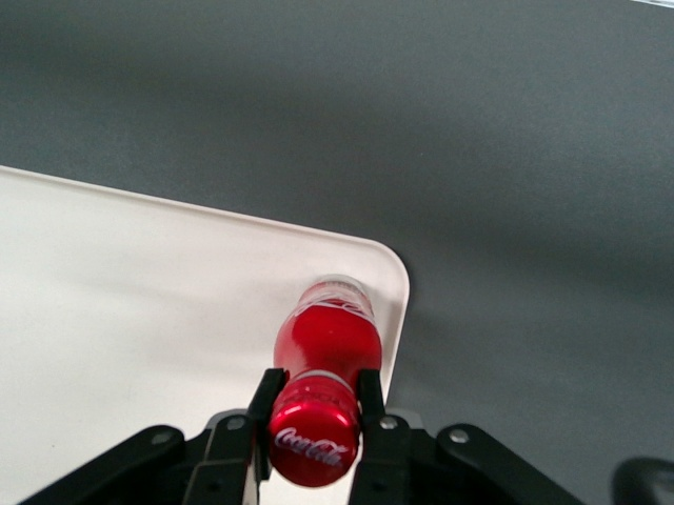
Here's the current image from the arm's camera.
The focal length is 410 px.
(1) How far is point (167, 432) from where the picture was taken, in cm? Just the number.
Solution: 10.5
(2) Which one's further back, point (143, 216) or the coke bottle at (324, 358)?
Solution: point (143, 216)
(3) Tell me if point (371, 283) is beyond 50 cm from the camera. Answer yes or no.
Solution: no
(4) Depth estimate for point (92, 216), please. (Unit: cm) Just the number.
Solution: 29.7
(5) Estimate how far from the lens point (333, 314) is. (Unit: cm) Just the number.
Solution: 16.8
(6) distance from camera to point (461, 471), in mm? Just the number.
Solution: 94
